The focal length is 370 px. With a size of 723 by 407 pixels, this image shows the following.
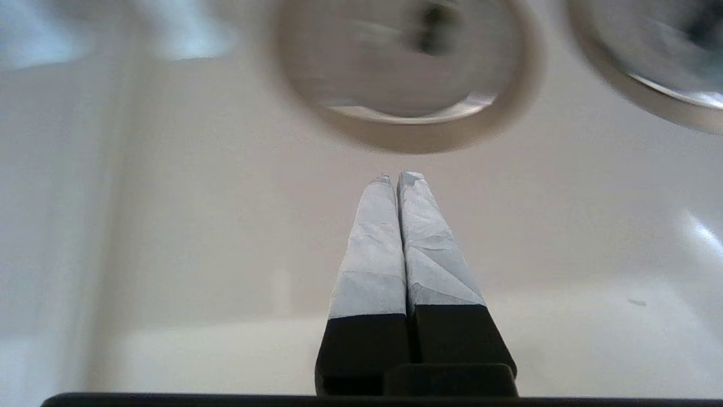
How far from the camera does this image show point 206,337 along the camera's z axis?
29.4cm

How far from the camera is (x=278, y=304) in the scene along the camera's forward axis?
1.005 feet

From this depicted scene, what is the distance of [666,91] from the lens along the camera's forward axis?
41.0 centimetres

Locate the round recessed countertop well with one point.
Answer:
[406, 135]

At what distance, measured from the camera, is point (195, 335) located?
11.58 inches

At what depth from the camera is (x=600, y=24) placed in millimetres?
442
